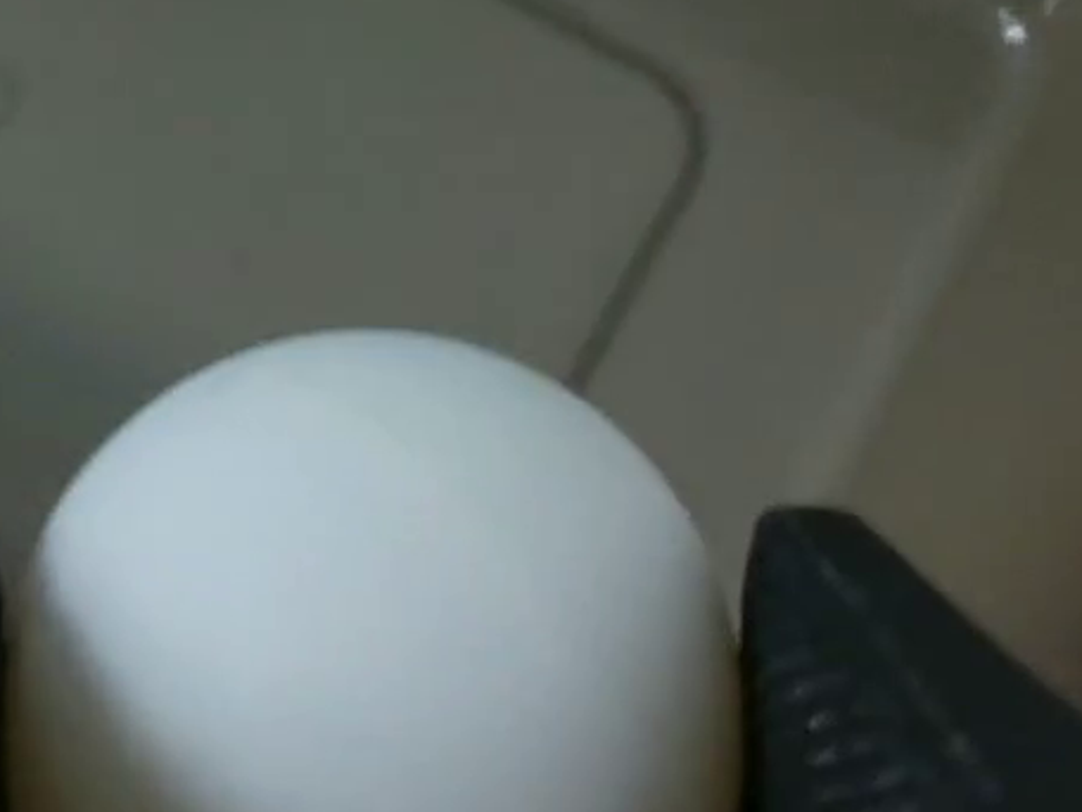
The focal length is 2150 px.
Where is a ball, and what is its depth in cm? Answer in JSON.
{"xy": [371, 663], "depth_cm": 10.1}
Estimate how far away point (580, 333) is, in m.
0.277
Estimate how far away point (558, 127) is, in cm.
28.7
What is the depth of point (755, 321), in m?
0.278
